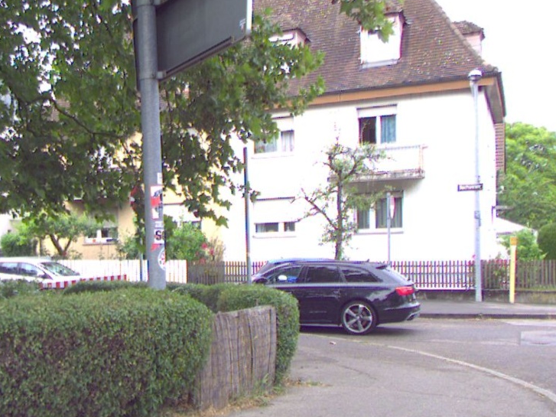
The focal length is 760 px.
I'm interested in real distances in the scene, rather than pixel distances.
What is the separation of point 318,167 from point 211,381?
21928 mm

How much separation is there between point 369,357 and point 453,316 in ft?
32.7

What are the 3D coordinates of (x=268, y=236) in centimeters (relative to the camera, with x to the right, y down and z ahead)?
(-42, 101, 2889)

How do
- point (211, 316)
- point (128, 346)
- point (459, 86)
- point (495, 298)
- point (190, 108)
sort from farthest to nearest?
point (459, 86) > point (495, 298) > point (190, 108) > point (211, 316) > point (128, 346)

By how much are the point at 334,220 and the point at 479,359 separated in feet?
42.8

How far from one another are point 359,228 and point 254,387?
18605 mm

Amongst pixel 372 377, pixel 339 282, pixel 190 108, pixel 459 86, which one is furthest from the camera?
pixel 459 86

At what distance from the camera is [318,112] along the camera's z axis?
2849 centimetres

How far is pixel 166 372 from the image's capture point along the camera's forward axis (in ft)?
19.2

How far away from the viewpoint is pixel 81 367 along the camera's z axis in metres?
5.16

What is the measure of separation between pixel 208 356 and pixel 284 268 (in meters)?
11.5

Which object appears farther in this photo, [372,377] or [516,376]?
[516,376]

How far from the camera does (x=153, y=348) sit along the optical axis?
5651 millimetres

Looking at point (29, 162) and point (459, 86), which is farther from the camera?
point (459, 86)

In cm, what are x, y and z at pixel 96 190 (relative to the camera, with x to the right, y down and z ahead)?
(-260, -26, 1081)

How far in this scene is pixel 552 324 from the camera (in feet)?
60.1

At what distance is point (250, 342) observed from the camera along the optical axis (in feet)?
24.5

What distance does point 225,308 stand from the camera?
821 centimetres

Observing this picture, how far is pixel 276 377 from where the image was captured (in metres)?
7.98

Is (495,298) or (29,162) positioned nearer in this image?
(29,162)

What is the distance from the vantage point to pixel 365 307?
1589cm

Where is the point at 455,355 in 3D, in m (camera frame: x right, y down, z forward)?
(2.46, 2.05, 11.69)

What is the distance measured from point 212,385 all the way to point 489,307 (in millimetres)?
15326
